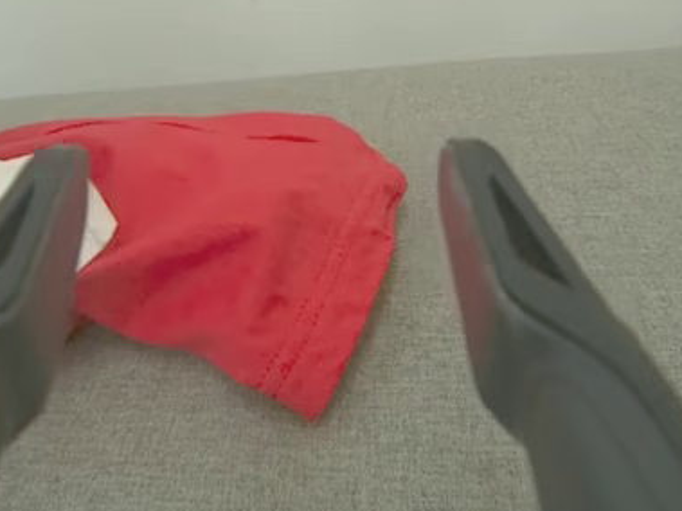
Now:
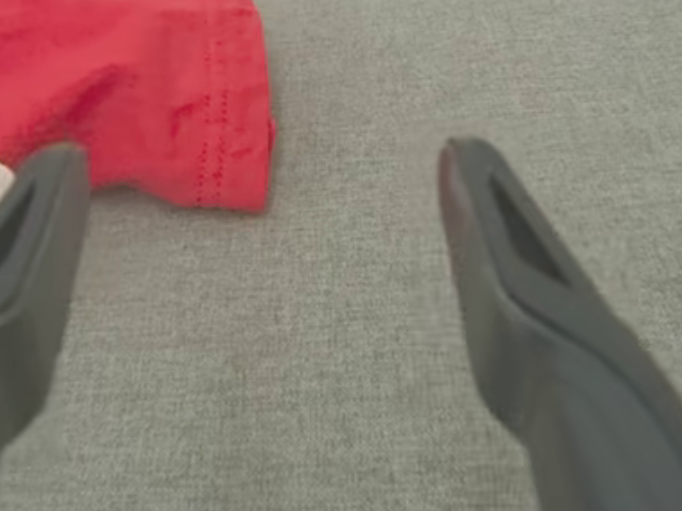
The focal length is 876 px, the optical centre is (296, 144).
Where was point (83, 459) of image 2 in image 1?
out of view
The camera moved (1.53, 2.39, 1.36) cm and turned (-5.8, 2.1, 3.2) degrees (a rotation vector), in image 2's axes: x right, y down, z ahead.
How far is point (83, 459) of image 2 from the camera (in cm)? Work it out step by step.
Match in image 1: out of view, so can't triangulate
Depth by eye ~ 18.9 cm
